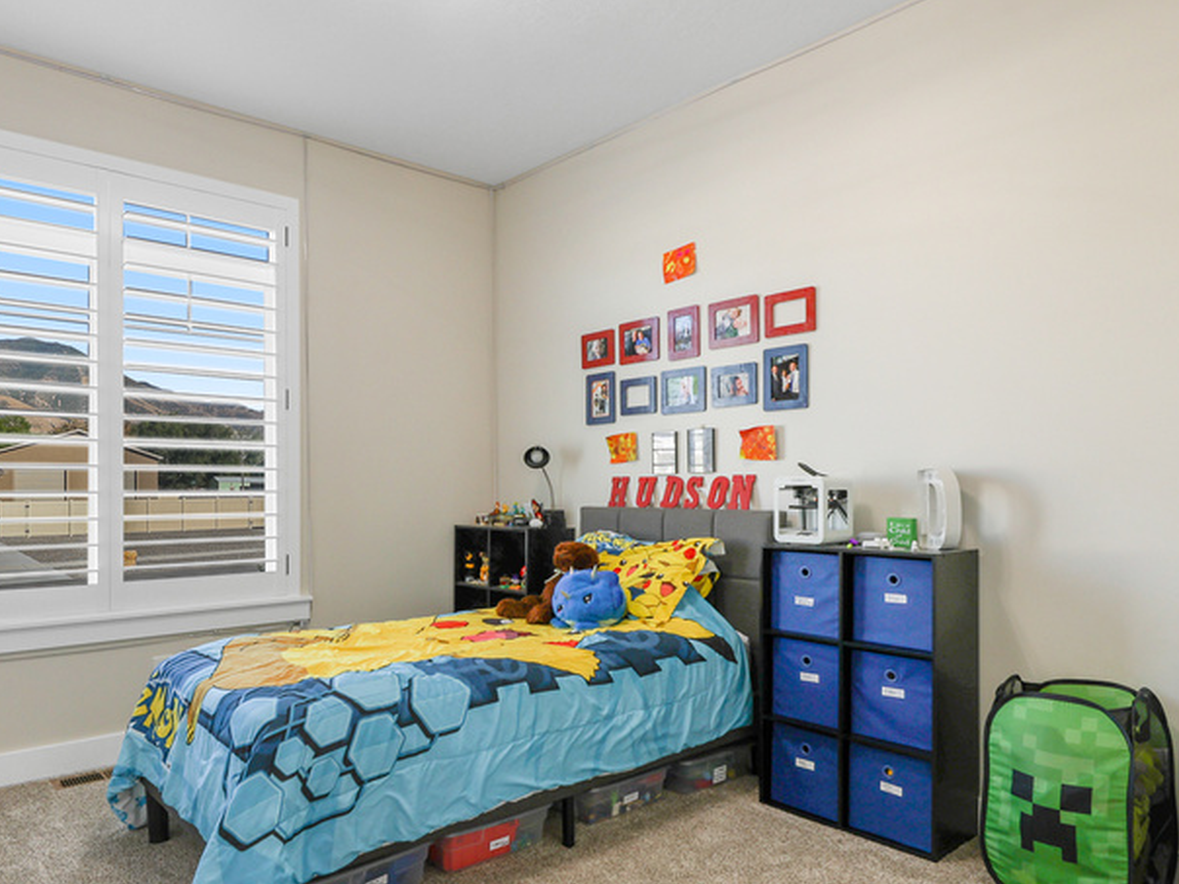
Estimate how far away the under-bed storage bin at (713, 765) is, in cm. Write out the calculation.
Opposite edges: (664, 783), (751, 757)
True size ≈ 34.5 cm
Size in pixels = √((751 − 664)² + (783 − 757)²) = 91 px
Focal length ≈ 850 px
Depth = focal length × true size ÷ size in pixels = 850 × 34.5 ÷ 91 = 322.3 cm
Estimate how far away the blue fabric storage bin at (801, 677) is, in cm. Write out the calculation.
Opposite edges: (805, 640), (805, 722)
True size ≈ 28.9 cm
Size in pixels = 722 − 640 = 82 px
Depth = focal length × true size ÷ size in pixels = 850 × 28.9 ÷ 82 = 299.6 cm
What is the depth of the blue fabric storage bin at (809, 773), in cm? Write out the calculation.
Opposite edges: (774, 724), (837, 823)
True size ≈ 41.7 cm
Size in pixels = √((837 − 774)² + (823 − 724)²) = 117 px
Depth = focal length × true size ÷ size in pixels = 850 × 41.7 ÷ 117 = 302.9 cm
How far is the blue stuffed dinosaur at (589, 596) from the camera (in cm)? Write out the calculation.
Opposite edges: (551, 600), (626, 601)
True size ≈ 29.9 cm
Size in pixels = √((626 − 551)² + (601 − 600)²) = 75 px
Depth = focal length × true size ÷ size in pixels = 850 × 29.9 ÷ 75 = 338.9 cm
